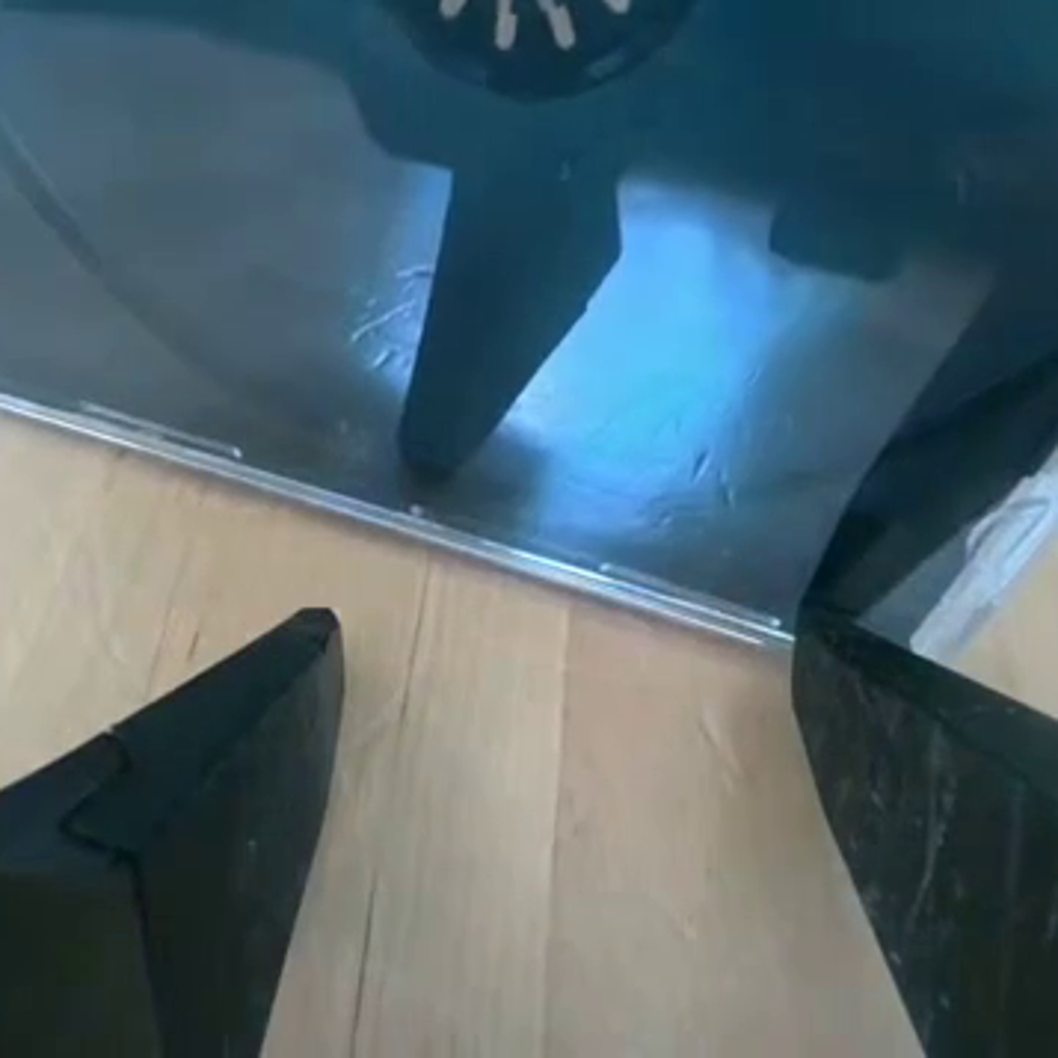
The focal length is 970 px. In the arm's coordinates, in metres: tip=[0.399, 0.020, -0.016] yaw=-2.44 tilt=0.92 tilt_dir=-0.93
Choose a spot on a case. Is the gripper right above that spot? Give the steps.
Case: pixel (514, 321)
Spot straight below the gripper: (571, 689)
Offset right in the picture ~ -0.010 m
Offset up in the picture ~ 0.021 m
Picture right, in the arm's axes = (cos(yaw), sin(yaw)) = (cos(-2.44), sin(-2.44)) = (-0.764, -0.645)
Picture up, in the arm's axes = (-sin(yaw), cos(yaw)) = (0.645, -0.764)
Move = offset right * picture right + offset up * picture up = -0.010 * (-0.764, -0.645) + 0.021 * (0.645, -0.764) = (0.021, -0.010) m
New position = tip + move = (0.399, 0.020) + (0.021, -0.010) = (0.420, 0.010) m
Length of the move = sqrt(0.021**2 + (-0.010)**2) = 0.023 m
Lined up (within 0.02 m)? 0.023 >= 0.02, so no
